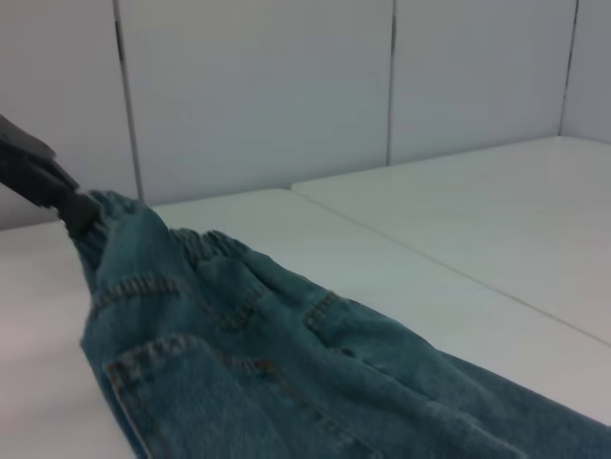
Prompt: Where along the depth axis is the spot at pixel [234, 350], counting from the camera?
A. 386 mm
B. 190 mm
C. 783 mm
D. 1588 mm
Response: A. 386 mm

Prompt: Where along the depth axis is the spot at pixel [576, 56], counting from the camera?
A. 1032 mm
B. 690 mm
Response: A. 1032 mm

Prompt: Where along the depth axis is the spot at pixel [414, 42], counting from the camera?
A. 1615 mm
B. 877 mm
Response: B. 877 mm

Prompt: Where along the depth axis is the spot at pixel [435, 338], counting from the camera?
A. 430 mm
B. 201 mm
C. 94 mm
D. 918 mm
Response: A. 430 mm

Prompt: Where along the depth axis is the spot at pixel [556, 37], counting from the camera?
A. 611 mm
B. 1012 mm
Response: B. 1012 mm

Prompt: Where along the depth axis is the spot at pixel [353, 130], counting from the camera?
A. 307 mm
B. 877 mm
C. 519 mm
Response: B. 877 mm

